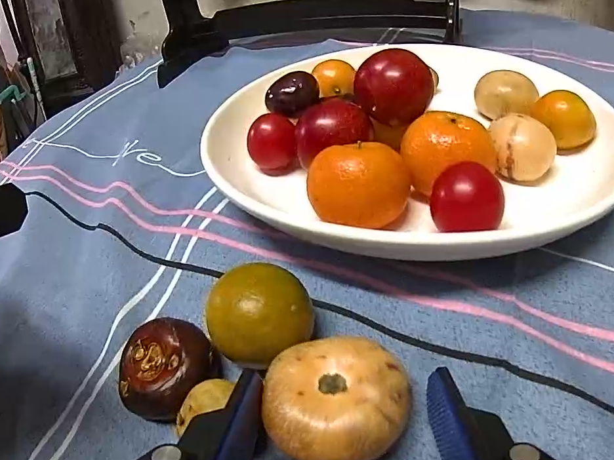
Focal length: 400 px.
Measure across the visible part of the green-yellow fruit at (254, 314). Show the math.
Actual size ~ 3.8 cm
Endpoints: (212, 342), (301, 284)
Apparent size = sqrt((301 - 212)**2 + (342 - 284)**2) = 106 px
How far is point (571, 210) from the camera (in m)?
0.173
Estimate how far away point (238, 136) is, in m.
0.236
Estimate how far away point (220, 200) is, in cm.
21.7
